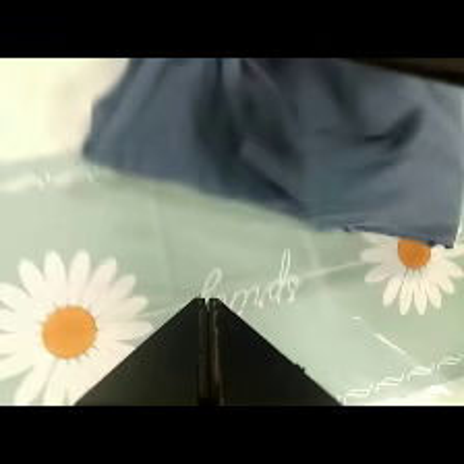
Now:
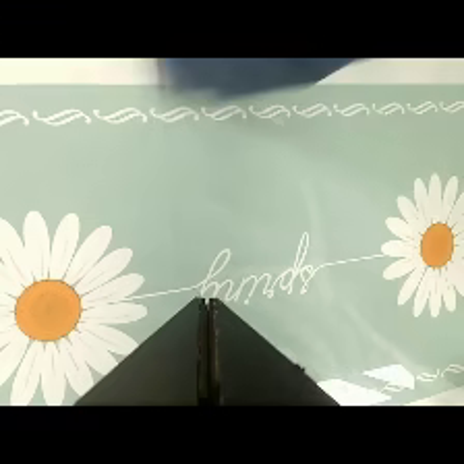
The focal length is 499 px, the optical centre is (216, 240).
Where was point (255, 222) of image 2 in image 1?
[240, 243]
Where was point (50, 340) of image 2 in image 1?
[72, 357]
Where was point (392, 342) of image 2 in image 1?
[383, 340]
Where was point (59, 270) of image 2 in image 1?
[75, 298]
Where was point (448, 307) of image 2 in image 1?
[434, 304]
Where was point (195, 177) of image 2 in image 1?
[183, 210]
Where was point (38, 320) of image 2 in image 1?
[61, 340]
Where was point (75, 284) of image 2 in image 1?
[90, 308]
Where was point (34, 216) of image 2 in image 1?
[52, 256]
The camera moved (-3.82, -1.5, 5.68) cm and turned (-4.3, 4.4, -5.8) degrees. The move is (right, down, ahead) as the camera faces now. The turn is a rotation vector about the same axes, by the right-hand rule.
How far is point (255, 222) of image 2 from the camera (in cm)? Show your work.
Same point in image 1: (240, 243)
Lens distortion: small
Corrected for the turn = (240, 243) rotated by (4.3, -4.4, 5.8) degrees = (203, 206)
Shift in x = 203 - 255 = -52 px
Pixels from centre = 203 - 216 = -13 px
Depth = (focal length * move right - pixels from centre * move ahead) / shift = (499 * (-3.82) - (-13) * 5.68) / (-52) = (-1906.18 - (-73.84)) / (-52) = -1832.34 / (-52) = 35.2 cm
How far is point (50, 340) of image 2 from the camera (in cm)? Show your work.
Same point in image 1: (72, 357)
Lens distortion: small
Corrected for the turn = (72, 357) rotated by (4.3, -4.4, 5.8) degrees = (22, 303)
Shift in y = 303 - 340 = -37 px
Pixels from centre = 303 - 240 = 63 px
Depth = (focal length * move down - pixels from centre * move ahead) / shift = (499 * (-1.5) - 63 * 5.68) / (-37) = (-748.5 - 357.84) / (-37) = -1106.34 / (-37) = 29.9 cm
